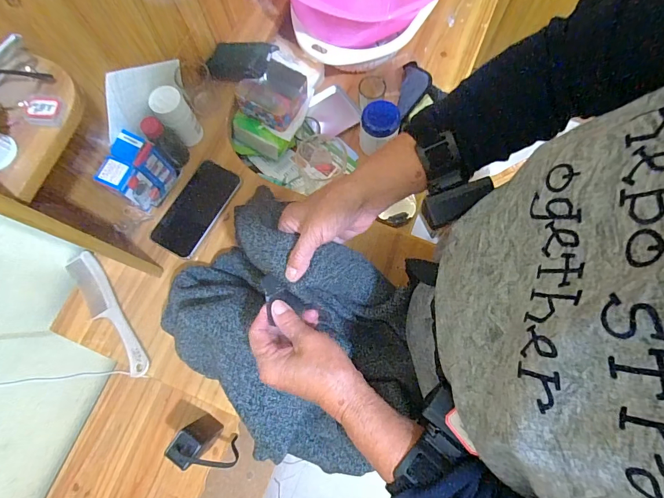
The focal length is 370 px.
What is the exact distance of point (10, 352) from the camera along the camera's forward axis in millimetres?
551

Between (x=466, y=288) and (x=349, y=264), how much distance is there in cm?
14.4

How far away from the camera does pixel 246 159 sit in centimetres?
71.5

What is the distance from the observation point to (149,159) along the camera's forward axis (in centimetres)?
55.6

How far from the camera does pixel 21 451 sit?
0.657 meters

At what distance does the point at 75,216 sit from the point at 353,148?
48.1 cm

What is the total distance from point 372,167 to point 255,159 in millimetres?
403

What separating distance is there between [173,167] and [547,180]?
1.781 ft

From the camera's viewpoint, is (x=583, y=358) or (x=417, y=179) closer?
(x=583, y=358)

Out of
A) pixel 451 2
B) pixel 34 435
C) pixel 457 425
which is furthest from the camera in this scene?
pixel 451 2

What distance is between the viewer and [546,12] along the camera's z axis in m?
1.129

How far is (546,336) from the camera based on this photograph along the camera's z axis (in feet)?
0.717

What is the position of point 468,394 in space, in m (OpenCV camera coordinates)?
(0.106, 0.113, 0.288)

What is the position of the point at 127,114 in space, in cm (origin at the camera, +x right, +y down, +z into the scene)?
(-29.0, -19.0, 52.6)

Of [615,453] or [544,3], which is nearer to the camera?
[615,453]

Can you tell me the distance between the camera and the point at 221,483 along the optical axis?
0.740m

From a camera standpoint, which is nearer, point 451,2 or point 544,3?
point 451,2

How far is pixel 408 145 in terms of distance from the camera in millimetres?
360

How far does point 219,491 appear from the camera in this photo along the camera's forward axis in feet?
2.420

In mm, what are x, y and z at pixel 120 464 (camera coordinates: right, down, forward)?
(-427, 436, 749)

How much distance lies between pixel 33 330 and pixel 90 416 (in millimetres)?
302

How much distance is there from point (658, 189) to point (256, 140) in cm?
60.0

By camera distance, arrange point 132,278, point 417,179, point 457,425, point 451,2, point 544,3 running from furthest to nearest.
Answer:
point 544,3 > point 451,2 > point 132,278 > point 417,179 > point 457,425
